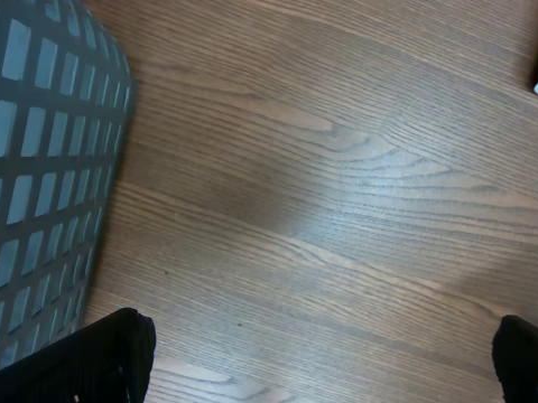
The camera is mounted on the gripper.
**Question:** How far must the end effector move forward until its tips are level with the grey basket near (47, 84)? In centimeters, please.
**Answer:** 12.4 cm.

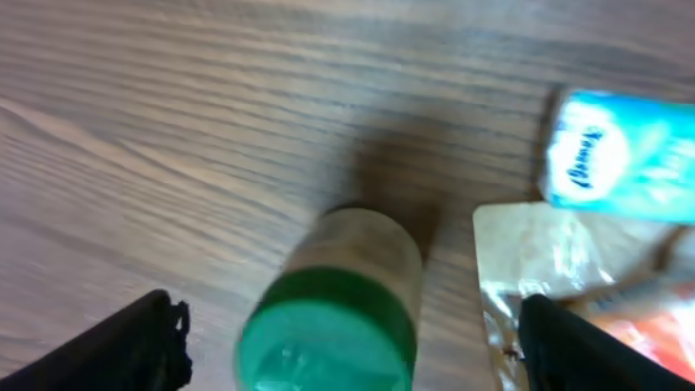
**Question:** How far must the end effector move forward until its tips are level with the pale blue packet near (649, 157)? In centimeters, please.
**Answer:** 7.5 cm.

